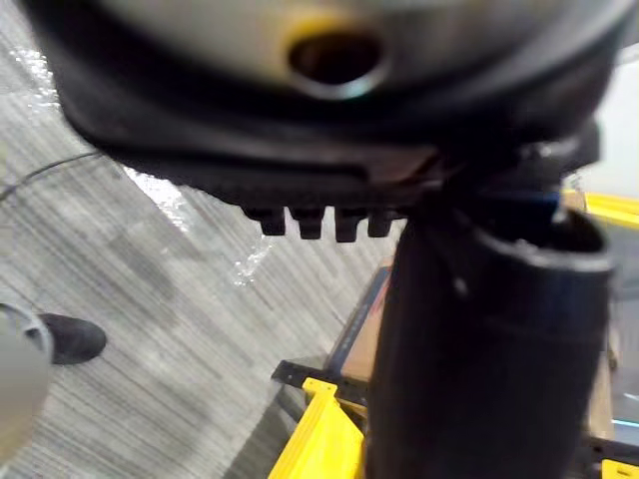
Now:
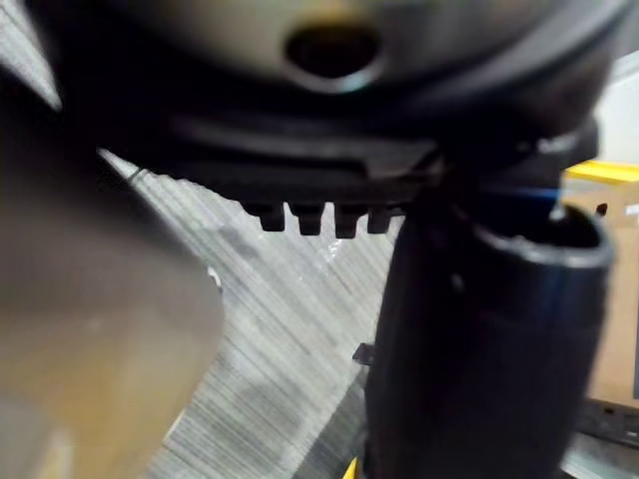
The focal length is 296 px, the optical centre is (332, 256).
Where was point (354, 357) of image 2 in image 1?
[273, 376]
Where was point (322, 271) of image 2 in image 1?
[239, 287]
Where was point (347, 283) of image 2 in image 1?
[268, 299]
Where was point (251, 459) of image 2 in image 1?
out of view
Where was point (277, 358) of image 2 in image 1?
[180, 386]
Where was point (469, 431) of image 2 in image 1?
on the gripper
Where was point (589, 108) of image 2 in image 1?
on the gripper
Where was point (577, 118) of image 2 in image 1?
on the gripper
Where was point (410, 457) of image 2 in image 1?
on the gripper
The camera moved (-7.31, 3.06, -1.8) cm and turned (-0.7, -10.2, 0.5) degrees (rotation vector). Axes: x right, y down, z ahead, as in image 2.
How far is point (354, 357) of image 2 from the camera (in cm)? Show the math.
Same point in image 1: (273, 376)
Lens distortion: small
Corrected for the turn = (273, 376) rotated by (0.7, 10.2, -0.5) degrees = (328, 370)
Parallax in x = 328 − 354 = -26 px
Pixels from centre = 328 − 332 = -4 px
Depth = (focal length × move right − pixels from centre × move ahead) ÷ parallax = (296 × (-7.31) − (-4) × (-1.8)) ÷ (-26) = (-2163.76 − 7.2) ÷ (-26) = -2170.96 ÷ (-26) = 83.5 cm
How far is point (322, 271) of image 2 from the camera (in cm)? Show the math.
Same point in image 1: (239, 287)
Lens distortion: small
Corrected for the turn = (239, 287) rotated by (0.7, 10.2, -0.5) degrees = (295, 283)
Parallax in x = 295 − 322 = -27 px
Pixels from centre = 295 − 332 = -37 px
Depth = (focal length × move right − pixels from centre × move ahead) ÷ parallax = (296 × (-7.31) − (-37) × (-1.8)) ÷ (-27) = (-2163.76 − 66.6) ÷ (-27) = -2230.36 ÷ (-27) = 82.6 cm
